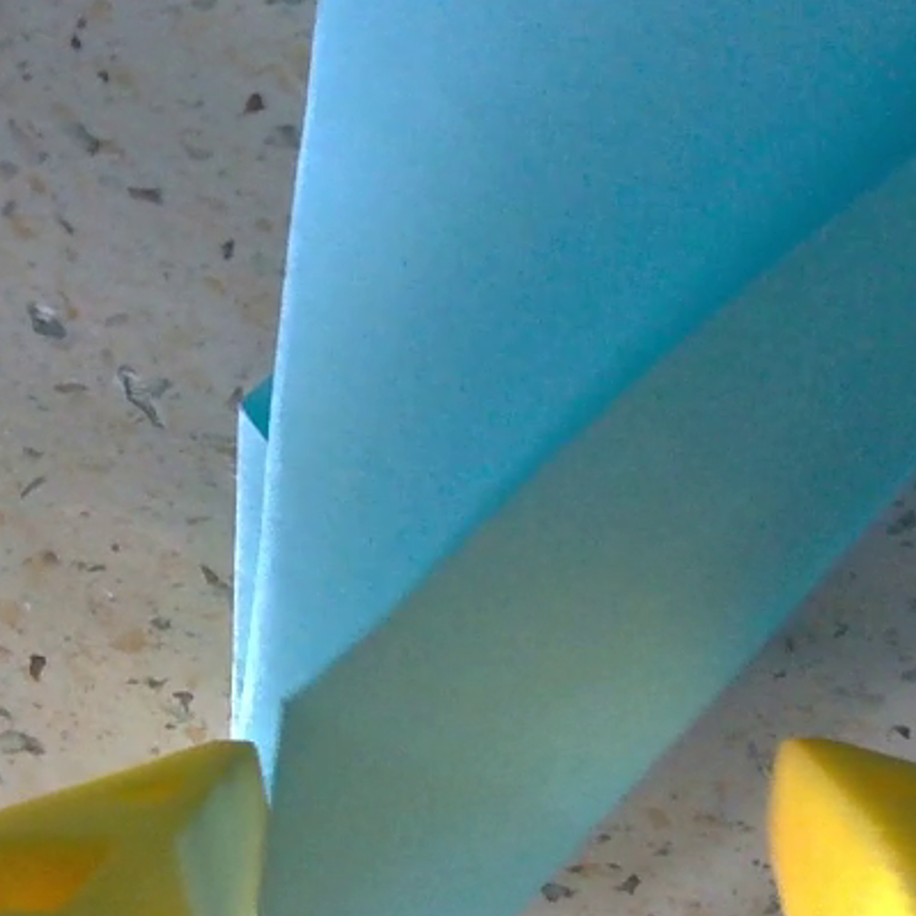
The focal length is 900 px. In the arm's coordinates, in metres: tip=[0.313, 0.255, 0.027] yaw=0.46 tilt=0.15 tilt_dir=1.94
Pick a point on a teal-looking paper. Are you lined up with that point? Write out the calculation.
Teal-looking paper: pixel (692, 193)
Going straight down, the gripper lands at: (514, 701)
Offset right in the image ≈ 0.015 m
Offset up in the image ≈ 0.058 m
Image right, in the arm's axes = (cos(yaw), sin(yaw)) = (cos(0.46), sin(0.46)) = (0.896, 0.444)
Image up, in the arm's axes = (-sin(yaw), cos(yaw)) = (-0.444, 0.896)
Move = offset right · image right + offset up · image up = 0.015 · (0.896, 0.444) + 0.058 · (-0.444, 0.896) = (-0.012, 0.059) m
Goal = tip + move = (0.313, 0.255) + (-0.012, 0.059) = (0.301, 0.314) m
Distance to move = √((-0.012)² + 0.059²) = 0.060 m
Lined up (within 0.02 m)? 0.060 ≥ 0.02, so no
